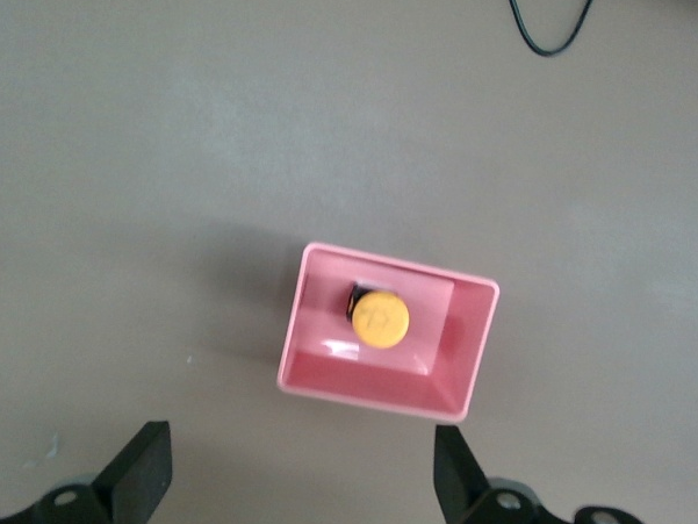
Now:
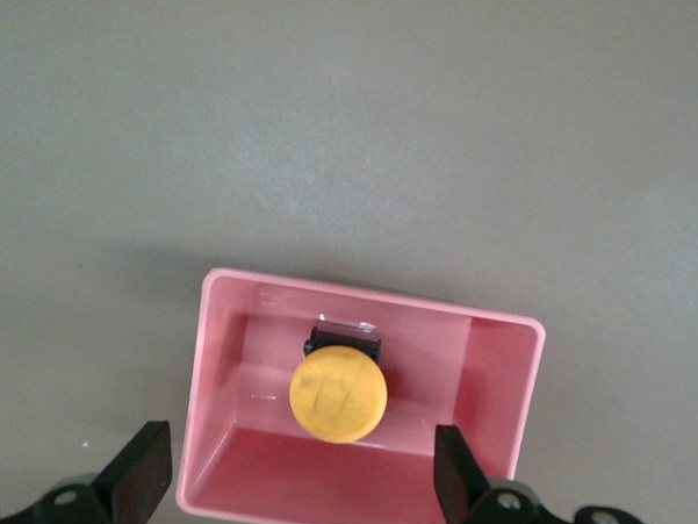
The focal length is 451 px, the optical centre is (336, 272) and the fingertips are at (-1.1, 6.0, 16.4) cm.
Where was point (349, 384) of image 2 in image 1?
[388, 313]
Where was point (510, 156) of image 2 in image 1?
[485, 178]
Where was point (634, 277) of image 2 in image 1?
[559, 262]
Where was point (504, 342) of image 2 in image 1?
[474, 297]
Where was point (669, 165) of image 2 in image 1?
[585, 191]
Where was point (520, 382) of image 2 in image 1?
[482, 323]
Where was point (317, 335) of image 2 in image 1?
[358, 288]
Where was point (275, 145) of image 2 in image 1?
[333, 163]
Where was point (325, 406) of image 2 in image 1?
[374, 325]
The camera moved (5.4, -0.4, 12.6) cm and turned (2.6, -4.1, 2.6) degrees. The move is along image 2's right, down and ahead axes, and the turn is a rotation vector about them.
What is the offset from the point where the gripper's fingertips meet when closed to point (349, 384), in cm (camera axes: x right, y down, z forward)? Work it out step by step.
Same point in image 1: (388, 313)
Lens distortion: small
Without the rotation = (388, 313) rotated by (-2.6, 4.1, -2.6) degrees = (424, 331)
Parallax in x = 424 - 349 = 75 px
Pixels from centre = 424 - 336 = 88 px
Depth = (focal length · move right - pixels from centre · move ahead) / parallax = (451 · 5.4 - 88 · 12.6) / 75 = (2435.4 - 1108.8) / 75 = 1326.6 / 75 = 17.7 cm
Right of the camera = (x - centre x) · depth / focal length = (349 - 336) · 17.7 / 451 = 0.5 cm
Down from the camera = (y - centre y) · depth / focal length = (384 - 272) · 17.7 / 451 = 4.4 cm
Offset = (right, down, depth) - fingertips = (0.5, 4.4, 17.7) - (-1.1, 6.0, 16.4) = (1.6, -1.6, 1.3) cm
Between the fingers? maybe
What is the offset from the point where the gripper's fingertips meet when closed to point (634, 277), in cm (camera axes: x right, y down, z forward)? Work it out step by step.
Same point in image 1: (559, 262)
Lens distortion: small
Without the rotation = (559, 262) rotated by (-2.6, 4.1, -2.6) degrees = (600, 271)
Parallax in x = 600 - 634 = -34 px
Pixels from centre = 600 - 336 = 264 px
Depth = (focal length · move right - pixels from centre · move ahead) / parallax = (451 · 5.4 - 264 · 12.6) / (-34) = (2435.4 - 3326.4) / (-34) = -891 / (-34) = 26.2 cm
Right of the camera ≈ 17.6 cm
Down from the camera ≈ 0.3 cm
Offset = (right, down, depth) - fingertips = (17.6, 0.3, 26.2) - (-1.1, 6.0, 16.4) = (18.7, -5.7, 9.8) cm
Between the fingers? no
